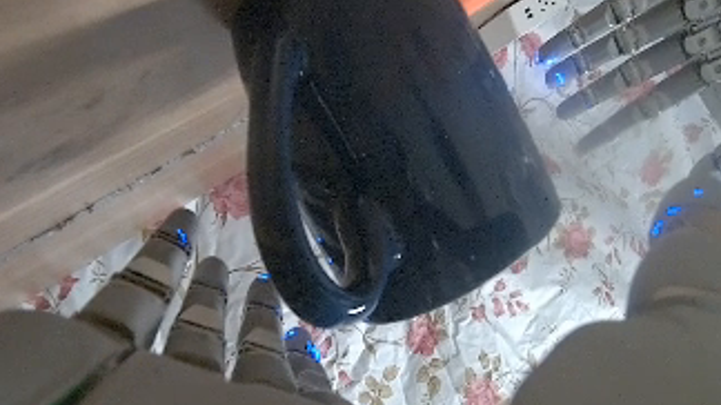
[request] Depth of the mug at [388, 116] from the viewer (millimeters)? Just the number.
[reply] 137
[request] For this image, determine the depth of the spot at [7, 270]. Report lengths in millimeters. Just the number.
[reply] 297
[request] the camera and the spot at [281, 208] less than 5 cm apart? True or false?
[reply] false
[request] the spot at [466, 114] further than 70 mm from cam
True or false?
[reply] true
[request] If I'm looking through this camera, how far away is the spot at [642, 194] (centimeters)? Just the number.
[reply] 92.2
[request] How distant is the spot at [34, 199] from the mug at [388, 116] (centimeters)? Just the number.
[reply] 16.1
